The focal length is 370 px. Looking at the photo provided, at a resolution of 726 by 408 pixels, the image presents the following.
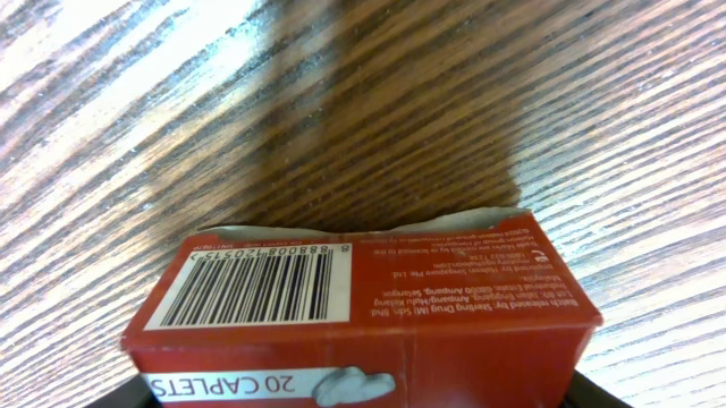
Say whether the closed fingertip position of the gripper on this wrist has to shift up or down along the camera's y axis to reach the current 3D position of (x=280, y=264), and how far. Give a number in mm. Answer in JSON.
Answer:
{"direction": "up", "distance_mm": 24}

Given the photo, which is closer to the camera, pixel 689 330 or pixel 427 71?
pixel 427 71

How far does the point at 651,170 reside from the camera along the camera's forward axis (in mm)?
75

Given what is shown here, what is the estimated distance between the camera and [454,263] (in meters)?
0.063

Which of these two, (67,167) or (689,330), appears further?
(689,330)

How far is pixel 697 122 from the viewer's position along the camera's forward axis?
6.9cm

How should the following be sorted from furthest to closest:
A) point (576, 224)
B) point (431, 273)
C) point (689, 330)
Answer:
point (689, 330) → point (576, 224) → point (431, 273)

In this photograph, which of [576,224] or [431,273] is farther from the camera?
[576,224]

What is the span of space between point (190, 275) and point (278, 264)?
1.6 cm

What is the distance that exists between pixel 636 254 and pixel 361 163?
7.1 centimetres

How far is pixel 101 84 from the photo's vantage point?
0.062 meters

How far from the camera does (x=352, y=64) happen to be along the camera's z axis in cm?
6.2

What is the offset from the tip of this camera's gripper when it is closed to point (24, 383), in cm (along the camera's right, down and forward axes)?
(-10.1, 2.0, 1.6)

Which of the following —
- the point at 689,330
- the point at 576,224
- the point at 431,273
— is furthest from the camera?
the point at 689,330

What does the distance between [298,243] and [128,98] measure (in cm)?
4.0

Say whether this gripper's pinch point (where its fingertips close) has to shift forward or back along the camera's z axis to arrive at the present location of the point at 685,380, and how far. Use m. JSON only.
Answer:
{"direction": "forward", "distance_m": 0.024}

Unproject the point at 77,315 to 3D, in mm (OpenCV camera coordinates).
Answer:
(-73, 30, 95)

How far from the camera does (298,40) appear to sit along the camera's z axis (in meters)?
0.060

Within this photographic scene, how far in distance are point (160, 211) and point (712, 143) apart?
4.41 inches

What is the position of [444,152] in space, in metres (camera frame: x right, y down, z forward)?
(0.016, -0.010, 0.071)

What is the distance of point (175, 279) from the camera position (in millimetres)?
65

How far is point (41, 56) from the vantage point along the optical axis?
60 millimetres

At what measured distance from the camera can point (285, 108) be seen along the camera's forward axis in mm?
66

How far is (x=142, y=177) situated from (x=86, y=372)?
0.076 m

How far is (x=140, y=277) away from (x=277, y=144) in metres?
0.050

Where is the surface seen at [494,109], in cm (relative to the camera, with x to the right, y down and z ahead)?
(2.4, -1.7, 6.7)

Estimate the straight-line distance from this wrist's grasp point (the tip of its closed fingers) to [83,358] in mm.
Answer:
81
